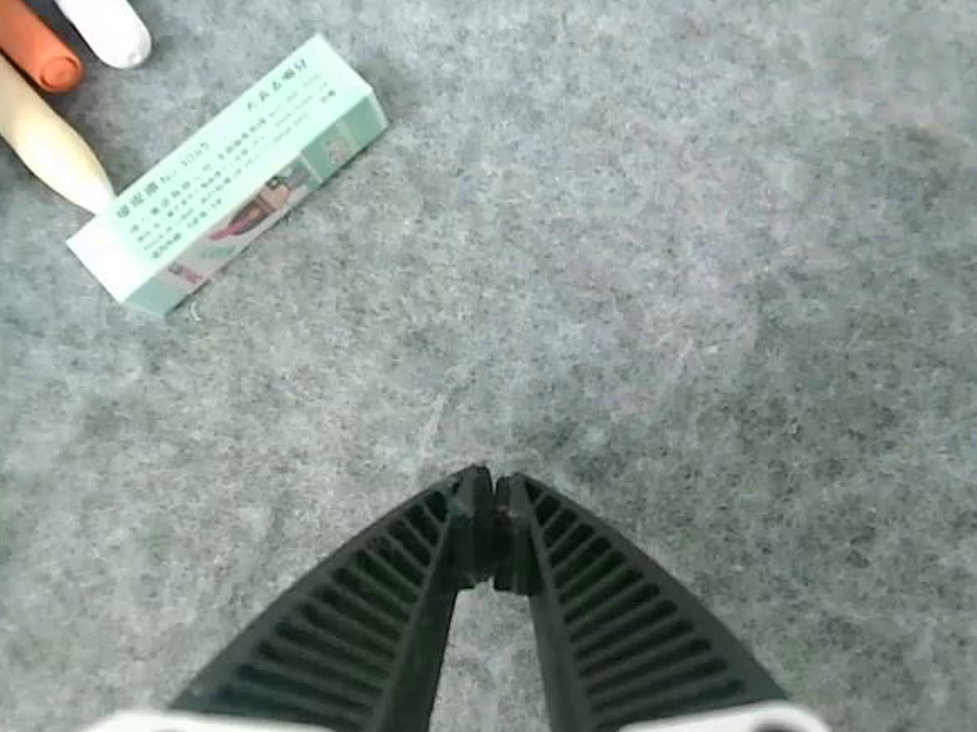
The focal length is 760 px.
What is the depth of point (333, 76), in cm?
13.6
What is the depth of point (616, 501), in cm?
13.9
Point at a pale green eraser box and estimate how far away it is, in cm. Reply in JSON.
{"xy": [228, 171], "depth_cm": 13.4}
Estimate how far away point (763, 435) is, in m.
0.141
